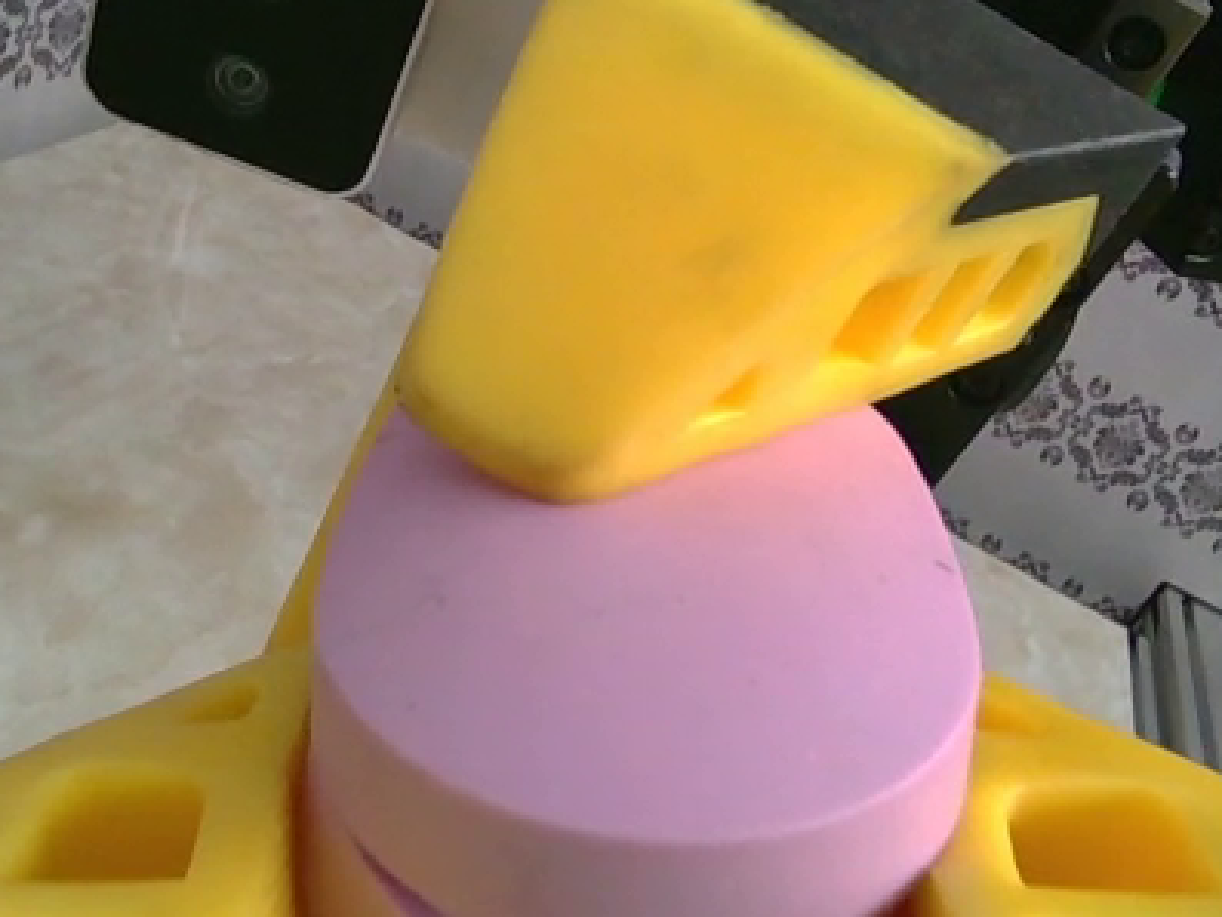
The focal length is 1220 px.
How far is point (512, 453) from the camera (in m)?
0.077
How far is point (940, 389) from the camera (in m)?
0.141
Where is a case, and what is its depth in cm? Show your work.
Pixel: (638, 650)
Edges: (312, 706), (977, 706)
Span in pixels = 977 − 312 = 665 px
True span ≈ 3.5 cm
Distance from the camera = focal length × true span ÷ span in pixels = 1220 × 3.5 ÷ 665 = 6.4 cm
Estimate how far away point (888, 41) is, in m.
0.085
